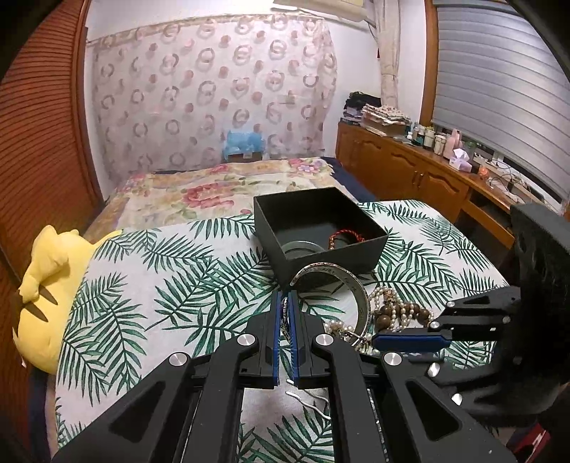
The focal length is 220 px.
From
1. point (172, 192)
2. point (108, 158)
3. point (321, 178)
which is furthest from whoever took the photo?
point (108, 158)

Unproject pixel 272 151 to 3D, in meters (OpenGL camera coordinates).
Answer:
(-0.118, 0.892, -2.015)

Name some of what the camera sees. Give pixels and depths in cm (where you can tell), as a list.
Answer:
- wide silver bangle (342,274)
- red cord bracelet (347,233)
- black box (356,256): 23.5 cm
- thin silver chain (303,399)
- yellow plush toy (53,285)
- palm-leaf cloth (160,285): 23.3 cm

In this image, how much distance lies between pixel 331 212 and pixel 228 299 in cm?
20.5

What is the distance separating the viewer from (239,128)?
5.953 feet

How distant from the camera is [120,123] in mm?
1344

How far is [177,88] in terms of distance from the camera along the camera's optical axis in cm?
137.4

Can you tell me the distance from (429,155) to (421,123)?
21.99 inches

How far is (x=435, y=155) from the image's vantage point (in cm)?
122.1

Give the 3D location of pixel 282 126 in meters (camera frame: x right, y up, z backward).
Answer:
(-0.020, 1.105, -1.895)

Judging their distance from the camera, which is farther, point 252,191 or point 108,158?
point 108,158

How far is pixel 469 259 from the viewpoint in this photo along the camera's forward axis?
294 millimetres

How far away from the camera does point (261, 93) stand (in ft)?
5.44

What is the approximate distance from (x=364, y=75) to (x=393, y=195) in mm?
1391

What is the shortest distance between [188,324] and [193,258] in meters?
0.10

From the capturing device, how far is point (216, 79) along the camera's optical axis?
1.46 m

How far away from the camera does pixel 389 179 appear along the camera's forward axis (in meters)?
1.54

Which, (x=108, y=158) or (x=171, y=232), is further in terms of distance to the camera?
(x=108, y=158)
